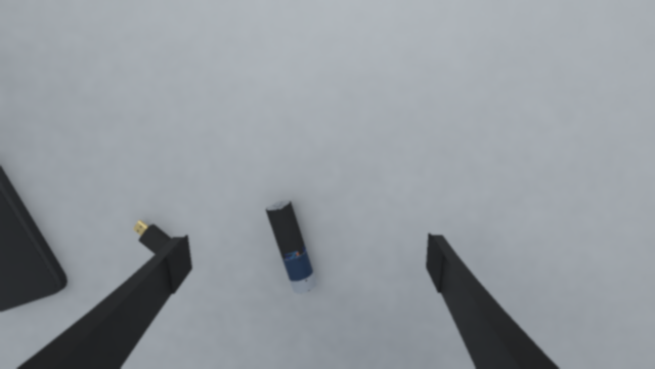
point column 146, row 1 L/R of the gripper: left
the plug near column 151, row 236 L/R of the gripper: left
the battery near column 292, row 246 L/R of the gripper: left
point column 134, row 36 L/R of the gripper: left
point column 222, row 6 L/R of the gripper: left
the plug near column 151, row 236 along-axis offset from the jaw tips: 7 cm
